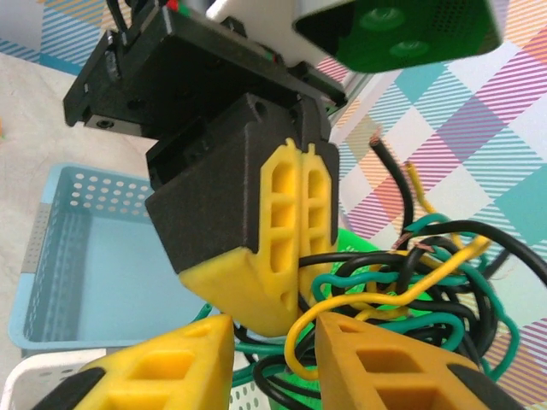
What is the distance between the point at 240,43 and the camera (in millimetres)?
99

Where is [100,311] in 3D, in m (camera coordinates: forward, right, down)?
(0.372, -0.189, 0.117)

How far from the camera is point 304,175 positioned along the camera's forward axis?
0.12 meters

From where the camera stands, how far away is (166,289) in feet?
1.41

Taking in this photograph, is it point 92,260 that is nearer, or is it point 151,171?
point 151,171

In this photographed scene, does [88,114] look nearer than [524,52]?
Yes

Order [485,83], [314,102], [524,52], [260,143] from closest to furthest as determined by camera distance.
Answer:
[260,143] < [314,102] < [524,52] < [485,83]

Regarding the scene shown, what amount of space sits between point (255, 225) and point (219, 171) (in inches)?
0.79

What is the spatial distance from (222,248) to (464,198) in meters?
0.59

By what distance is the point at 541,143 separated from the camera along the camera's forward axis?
0.49 meters

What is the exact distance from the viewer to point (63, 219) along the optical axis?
0.41m

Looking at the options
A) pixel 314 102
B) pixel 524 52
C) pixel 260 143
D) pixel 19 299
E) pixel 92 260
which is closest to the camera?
pixel 260 143

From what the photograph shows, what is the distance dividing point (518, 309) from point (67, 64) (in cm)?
87.9

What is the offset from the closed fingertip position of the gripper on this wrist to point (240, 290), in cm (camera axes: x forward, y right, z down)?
(1.1, -1.0, -0.9)

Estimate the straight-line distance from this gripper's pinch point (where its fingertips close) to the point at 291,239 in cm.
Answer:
2.9

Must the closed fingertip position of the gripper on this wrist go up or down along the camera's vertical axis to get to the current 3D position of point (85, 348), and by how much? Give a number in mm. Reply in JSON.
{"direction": "down", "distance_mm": 82}

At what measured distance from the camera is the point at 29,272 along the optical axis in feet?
0.94

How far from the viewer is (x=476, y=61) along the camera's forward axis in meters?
0.59

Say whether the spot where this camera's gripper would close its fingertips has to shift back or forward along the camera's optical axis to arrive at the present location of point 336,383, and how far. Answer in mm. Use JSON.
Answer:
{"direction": "back", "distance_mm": 26}

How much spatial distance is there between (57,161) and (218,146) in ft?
1.54

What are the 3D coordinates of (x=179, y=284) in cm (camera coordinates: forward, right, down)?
(44.3, -11.9, 10.4)

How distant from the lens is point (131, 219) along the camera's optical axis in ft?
1.51

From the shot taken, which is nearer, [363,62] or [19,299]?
[363,62]

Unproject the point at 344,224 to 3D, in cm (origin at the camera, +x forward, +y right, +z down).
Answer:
(76.3, 17.1, 4.1)

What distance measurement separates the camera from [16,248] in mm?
373

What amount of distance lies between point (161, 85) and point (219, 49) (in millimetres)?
20
